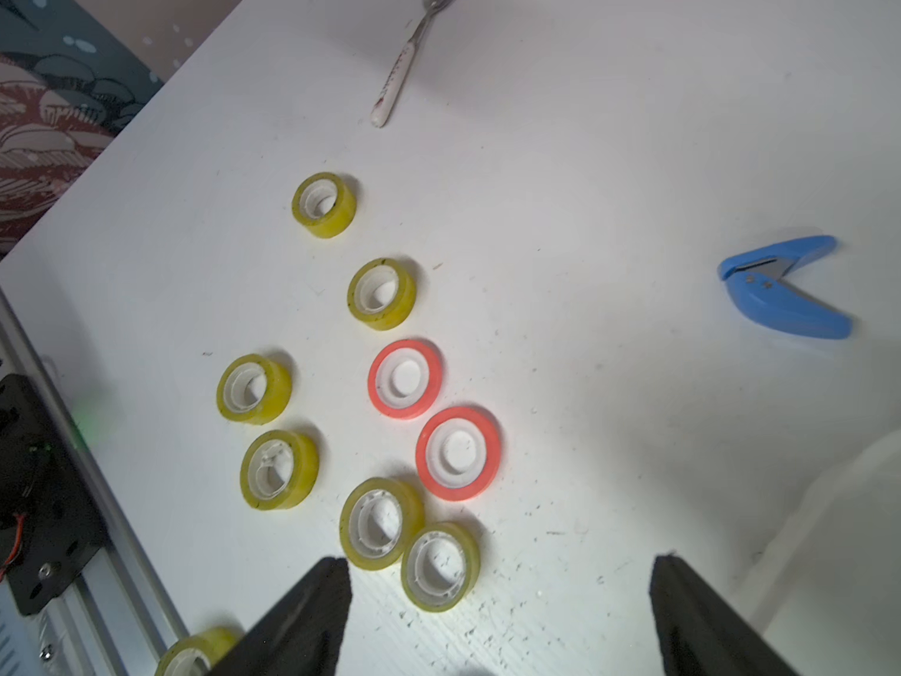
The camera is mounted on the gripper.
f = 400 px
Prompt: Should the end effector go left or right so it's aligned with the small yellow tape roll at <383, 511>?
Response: The small yellow tape roll at <383, 511> lies to the gripper's left.

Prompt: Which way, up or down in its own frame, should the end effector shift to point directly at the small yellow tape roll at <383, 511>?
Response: For pointing at the small yellow tape roll at <383, 511>, the required vertical shift in the gripper's own frame is down.

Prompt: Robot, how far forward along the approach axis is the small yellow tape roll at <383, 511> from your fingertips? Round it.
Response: To be level with the small yellow tape roll at <383, 511>, the gripper must still advance 5 inches.

